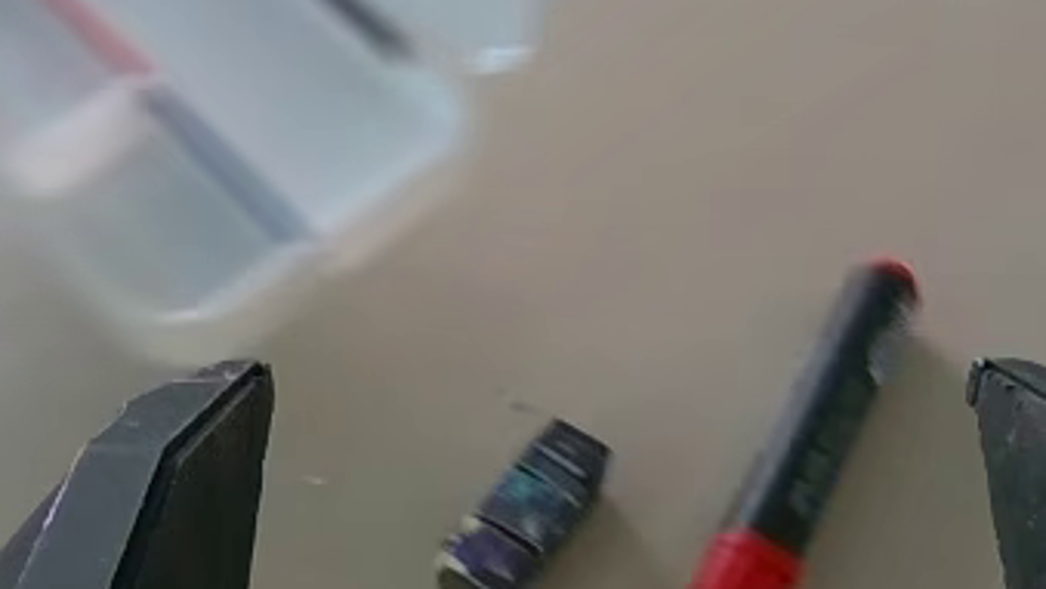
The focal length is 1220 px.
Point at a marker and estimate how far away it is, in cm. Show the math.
Position in the image: (751, 565)
Edge pixels: (759, 460), (828, 495)
Size in pixels = √((828 - 759)² + (495 - 460)²) = 77 px
True size ≈ 1.6 cm
Depth = focal length × true size / size in pixels = 1220 × 1.6 / 77 = 25.4 cm
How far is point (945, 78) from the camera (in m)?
0.367
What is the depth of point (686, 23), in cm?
37.3
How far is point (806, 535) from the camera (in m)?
0.243
